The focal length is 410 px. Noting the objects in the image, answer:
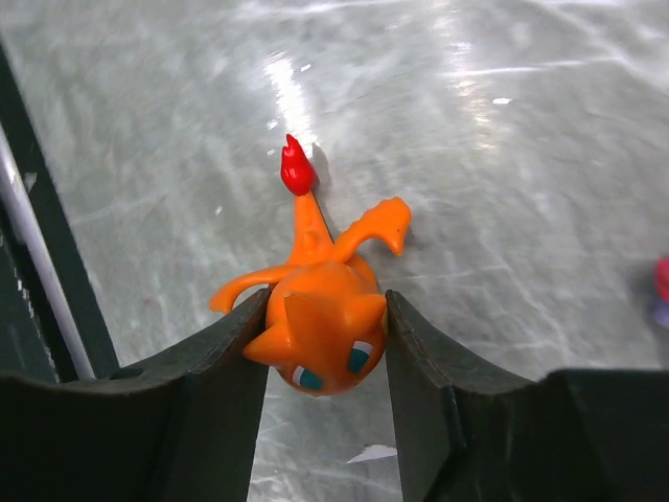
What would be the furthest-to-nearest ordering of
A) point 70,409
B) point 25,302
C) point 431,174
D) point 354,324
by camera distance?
point 25,302 > point 431,174 > point 354,324 > point 70,409

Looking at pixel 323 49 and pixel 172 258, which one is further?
pixel 172 258

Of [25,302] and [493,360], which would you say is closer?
[493,360]

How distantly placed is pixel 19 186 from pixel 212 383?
0.200m

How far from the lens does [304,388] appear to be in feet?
0.413

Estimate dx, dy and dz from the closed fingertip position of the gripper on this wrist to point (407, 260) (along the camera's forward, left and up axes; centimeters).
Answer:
(1.5, -3.1, 1.4)

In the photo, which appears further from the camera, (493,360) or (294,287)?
(493,360)

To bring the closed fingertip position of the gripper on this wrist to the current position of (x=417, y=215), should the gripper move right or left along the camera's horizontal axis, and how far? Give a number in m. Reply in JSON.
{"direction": "right", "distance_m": 0.035}

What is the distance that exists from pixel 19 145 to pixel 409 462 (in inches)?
9.26

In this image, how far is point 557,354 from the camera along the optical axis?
156 millimetres

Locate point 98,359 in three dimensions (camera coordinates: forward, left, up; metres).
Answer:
(0.212, 0.127, -0.057)

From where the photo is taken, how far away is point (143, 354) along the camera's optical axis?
0.201 meters

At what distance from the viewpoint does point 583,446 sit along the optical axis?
0.031 metres

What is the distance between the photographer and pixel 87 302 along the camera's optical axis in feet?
0.684

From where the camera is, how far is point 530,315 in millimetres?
156

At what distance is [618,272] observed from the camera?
0.483 ft

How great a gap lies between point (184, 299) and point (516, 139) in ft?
0.517

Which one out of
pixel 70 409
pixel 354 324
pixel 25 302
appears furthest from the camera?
pixel 25 302

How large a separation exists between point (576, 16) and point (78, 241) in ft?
0.766

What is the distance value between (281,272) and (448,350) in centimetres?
7.4

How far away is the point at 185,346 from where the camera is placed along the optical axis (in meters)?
0.091

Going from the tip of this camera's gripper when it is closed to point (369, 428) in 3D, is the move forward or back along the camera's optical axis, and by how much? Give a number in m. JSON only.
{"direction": "forward", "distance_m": 0.029}

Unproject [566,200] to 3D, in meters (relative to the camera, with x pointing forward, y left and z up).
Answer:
(0.148, -0.081, 0.018)

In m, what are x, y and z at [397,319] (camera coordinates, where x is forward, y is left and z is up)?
(0.111, -0.015, -0.019)

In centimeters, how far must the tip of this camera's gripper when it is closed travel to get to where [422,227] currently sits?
4.7

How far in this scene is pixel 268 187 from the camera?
0.573 feet
